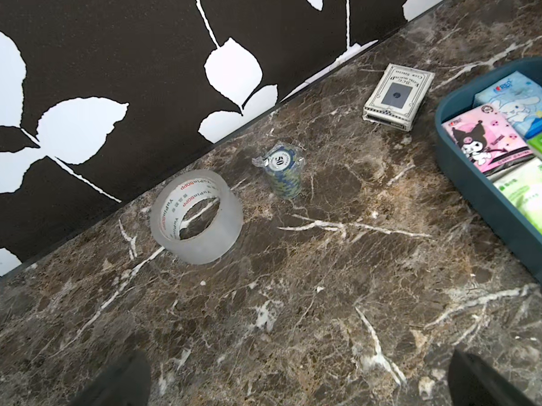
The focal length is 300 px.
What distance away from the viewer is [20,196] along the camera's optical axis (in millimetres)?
421

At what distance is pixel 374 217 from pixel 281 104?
9.92 inches

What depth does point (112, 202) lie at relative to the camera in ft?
1.61

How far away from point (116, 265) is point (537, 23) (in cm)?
67.1

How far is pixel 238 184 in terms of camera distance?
417 mm

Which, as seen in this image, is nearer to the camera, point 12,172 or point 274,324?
point 274,324

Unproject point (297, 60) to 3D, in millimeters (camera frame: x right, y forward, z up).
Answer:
(43, 472, 211)

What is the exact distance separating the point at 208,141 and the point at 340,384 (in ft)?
1.21

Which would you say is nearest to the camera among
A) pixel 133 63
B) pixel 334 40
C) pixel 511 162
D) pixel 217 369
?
pixel 511 162

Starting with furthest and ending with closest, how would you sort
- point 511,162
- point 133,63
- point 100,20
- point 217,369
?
point 133,63, point 100,20, point 217,369, point 511,162

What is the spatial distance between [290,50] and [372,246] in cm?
30.4

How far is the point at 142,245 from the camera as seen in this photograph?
0.41 m

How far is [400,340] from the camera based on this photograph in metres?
0.27

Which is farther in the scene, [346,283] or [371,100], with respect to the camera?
[371,100]

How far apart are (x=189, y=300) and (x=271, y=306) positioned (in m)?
0.10

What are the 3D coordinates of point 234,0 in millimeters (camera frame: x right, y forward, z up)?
(-43, 374, 234)

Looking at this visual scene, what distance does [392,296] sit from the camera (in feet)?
0.96

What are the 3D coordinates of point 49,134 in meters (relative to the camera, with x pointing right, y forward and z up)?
(-0.259, 0.387, 0.076)

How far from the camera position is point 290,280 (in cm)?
33.3

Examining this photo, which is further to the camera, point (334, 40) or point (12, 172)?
point (334, 40)

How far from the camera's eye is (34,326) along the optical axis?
0.40m

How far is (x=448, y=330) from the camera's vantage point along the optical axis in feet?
0.87

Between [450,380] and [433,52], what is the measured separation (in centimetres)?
47.3
